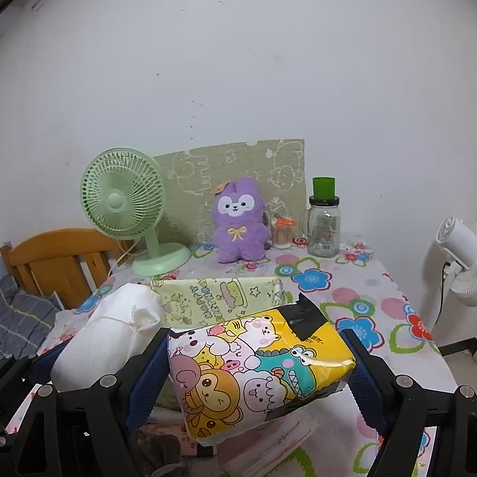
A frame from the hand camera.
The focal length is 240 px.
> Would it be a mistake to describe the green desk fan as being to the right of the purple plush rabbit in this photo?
yes
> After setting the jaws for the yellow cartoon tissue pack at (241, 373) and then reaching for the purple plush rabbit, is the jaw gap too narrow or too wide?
too narrow
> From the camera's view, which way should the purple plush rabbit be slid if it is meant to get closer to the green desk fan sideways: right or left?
left
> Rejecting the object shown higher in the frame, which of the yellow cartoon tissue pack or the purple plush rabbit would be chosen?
the yellow cartoon tissue pack
